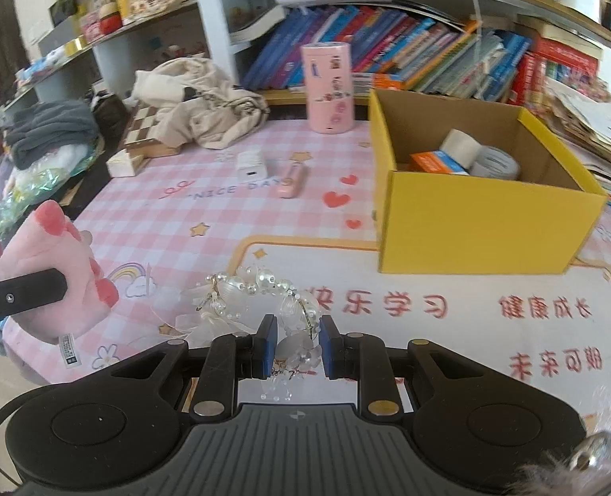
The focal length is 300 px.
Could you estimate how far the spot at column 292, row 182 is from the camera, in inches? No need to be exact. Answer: 15 in
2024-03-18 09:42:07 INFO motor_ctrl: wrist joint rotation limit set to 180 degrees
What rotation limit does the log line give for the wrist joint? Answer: The wrist joint rotation limit is 180 degrees.
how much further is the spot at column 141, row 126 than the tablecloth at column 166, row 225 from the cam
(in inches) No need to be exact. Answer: 5 in
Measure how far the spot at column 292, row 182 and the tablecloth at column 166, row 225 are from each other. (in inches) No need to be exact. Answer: 7 in
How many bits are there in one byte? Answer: Eight
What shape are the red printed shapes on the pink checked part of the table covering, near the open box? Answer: Hearts
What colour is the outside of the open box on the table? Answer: Yellow
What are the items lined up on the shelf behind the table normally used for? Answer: Reading
